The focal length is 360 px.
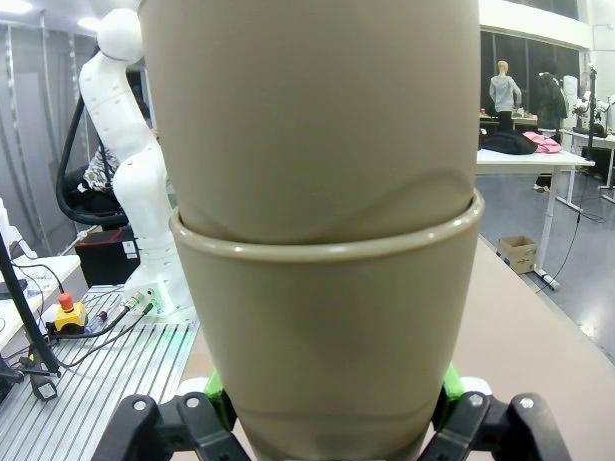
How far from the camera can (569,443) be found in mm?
281

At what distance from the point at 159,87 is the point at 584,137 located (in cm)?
435.0

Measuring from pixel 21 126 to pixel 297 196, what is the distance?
13.210ft

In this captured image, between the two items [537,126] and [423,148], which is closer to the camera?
[423,148]

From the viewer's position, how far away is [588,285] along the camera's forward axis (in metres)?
2.026

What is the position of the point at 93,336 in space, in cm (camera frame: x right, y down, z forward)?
(-52.5, 25.5, 75.4)

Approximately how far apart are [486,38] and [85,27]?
606.8 cm

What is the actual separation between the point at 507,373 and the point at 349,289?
0.468 m

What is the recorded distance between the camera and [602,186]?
13.263ft

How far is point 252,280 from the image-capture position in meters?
0.070

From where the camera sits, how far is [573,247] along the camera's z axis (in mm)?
2567

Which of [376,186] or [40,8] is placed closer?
[376,186]

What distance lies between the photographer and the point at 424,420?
9.5 cm

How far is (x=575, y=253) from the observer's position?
248.2 centimetres

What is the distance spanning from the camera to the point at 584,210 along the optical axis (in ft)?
11.025

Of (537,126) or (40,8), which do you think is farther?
(537,126)

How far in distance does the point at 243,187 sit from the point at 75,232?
463.8cm

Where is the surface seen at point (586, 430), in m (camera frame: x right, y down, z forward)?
(0.331, 0.233, 0.287)

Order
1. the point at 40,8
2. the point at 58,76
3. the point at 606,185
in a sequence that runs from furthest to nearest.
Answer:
the point at 606,185 → the point at 58,76 → the point at 40,8

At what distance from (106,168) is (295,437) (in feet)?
9.894

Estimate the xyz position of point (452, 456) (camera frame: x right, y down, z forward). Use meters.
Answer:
(0.036, 0.055, 0.072)

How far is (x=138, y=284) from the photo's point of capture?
32.90 inches

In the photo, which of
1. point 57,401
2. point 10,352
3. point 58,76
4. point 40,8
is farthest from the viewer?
point 58,76
